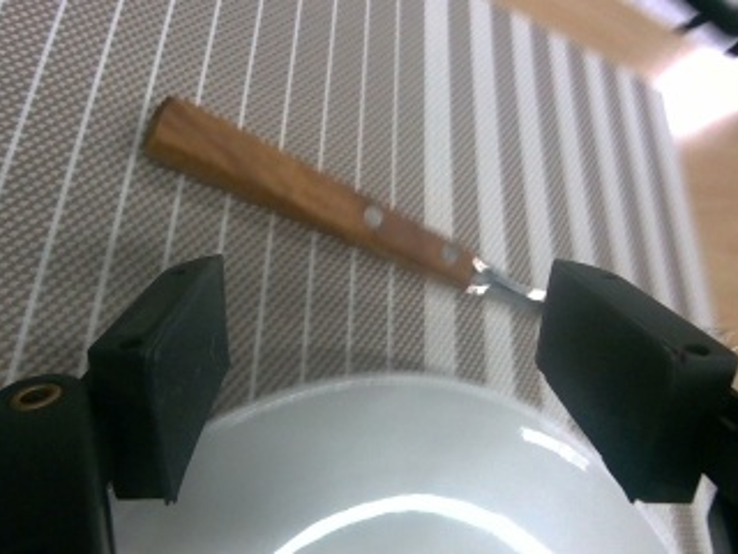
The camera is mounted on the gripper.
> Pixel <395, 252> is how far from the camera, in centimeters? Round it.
About 15 cm.
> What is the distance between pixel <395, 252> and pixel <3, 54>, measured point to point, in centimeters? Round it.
About 11 cm.
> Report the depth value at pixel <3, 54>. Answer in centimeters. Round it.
About 12 cm.
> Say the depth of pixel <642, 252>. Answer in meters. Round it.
About 0.22 m.
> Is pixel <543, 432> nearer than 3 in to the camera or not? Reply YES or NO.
NO.
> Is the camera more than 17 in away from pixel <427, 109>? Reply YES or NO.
NO.
